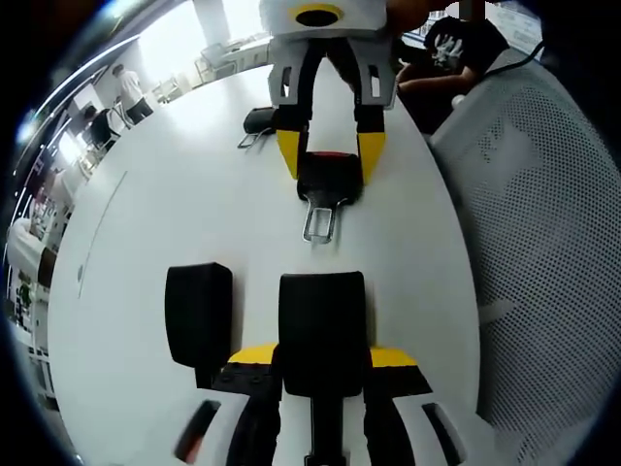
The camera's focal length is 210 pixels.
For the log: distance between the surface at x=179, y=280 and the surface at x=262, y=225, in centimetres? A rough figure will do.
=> Looks like 8 cm.
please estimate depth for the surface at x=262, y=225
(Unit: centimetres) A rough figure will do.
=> 17 cm, roughly.
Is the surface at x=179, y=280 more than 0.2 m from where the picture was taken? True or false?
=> False
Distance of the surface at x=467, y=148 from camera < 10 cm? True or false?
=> False
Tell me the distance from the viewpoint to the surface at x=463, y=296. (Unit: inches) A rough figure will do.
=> That's 5 in.
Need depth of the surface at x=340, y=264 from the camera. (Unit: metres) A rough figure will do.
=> Its depth is about 0.15 m.
